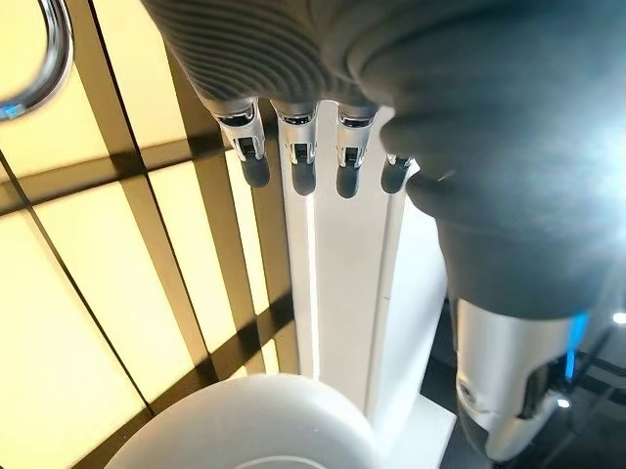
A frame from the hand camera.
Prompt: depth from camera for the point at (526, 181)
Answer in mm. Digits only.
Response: 55

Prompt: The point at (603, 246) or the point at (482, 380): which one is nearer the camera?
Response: point at (603, 246)

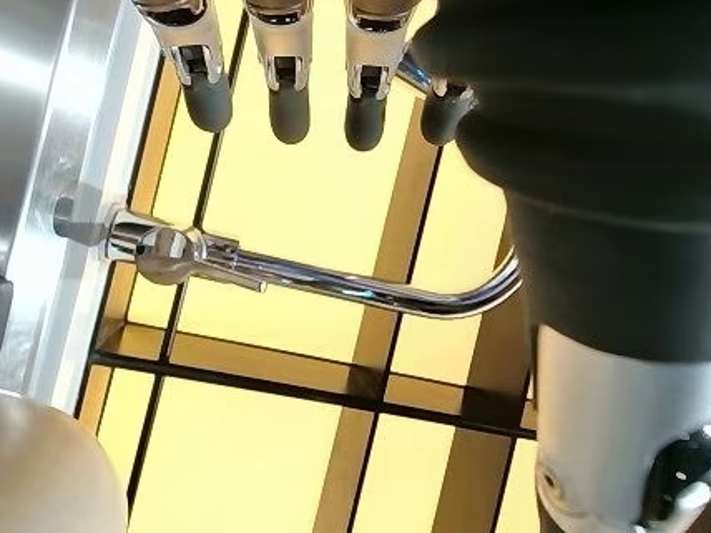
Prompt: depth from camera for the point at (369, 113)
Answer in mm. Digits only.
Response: 191

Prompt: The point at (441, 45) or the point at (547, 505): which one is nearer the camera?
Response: point at (441, 45)

